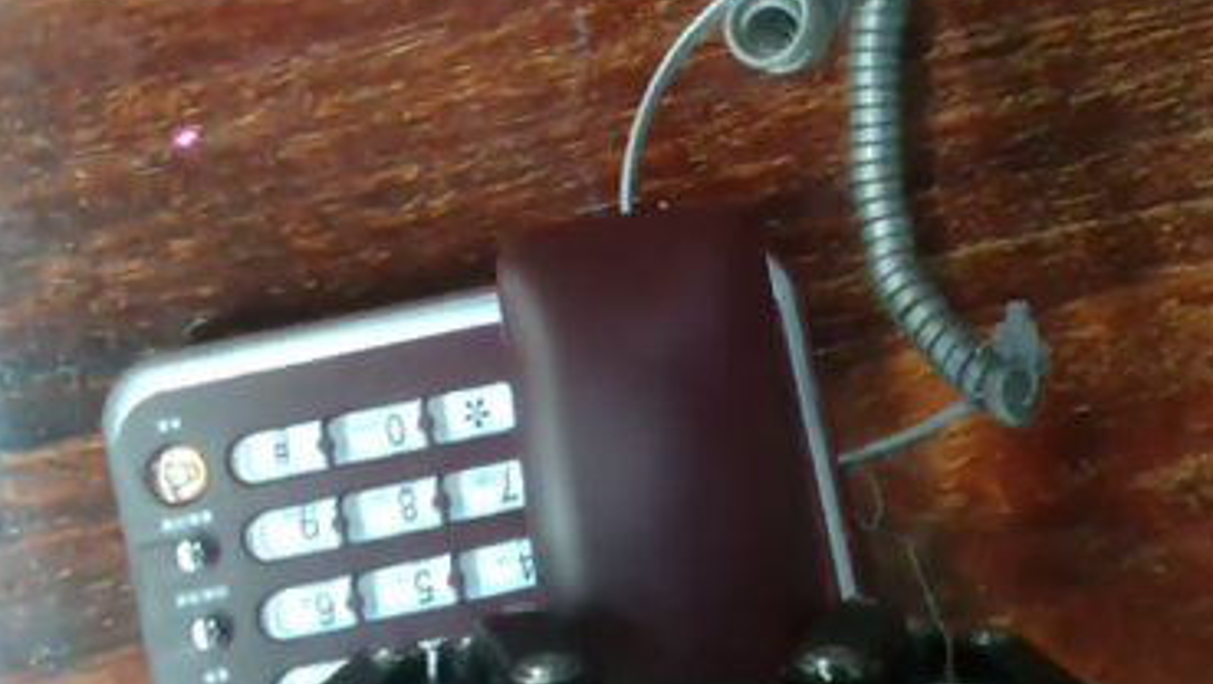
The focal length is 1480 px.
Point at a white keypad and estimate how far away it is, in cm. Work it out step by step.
Location: (281, 455)
Endpoints: (231, 462), (318, 445)
Size in the image = √((318 - 231)² + (462 - 445)²) = 89 px
Actual size ≈ 2.1 cm
Distance = focal length × actual size / size in the image = 1480 × 2.1 / 89 = 34.9 cm
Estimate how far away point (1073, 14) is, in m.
0.365
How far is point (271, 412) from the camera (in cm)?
34.3
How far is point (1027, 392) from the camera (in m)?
0.351
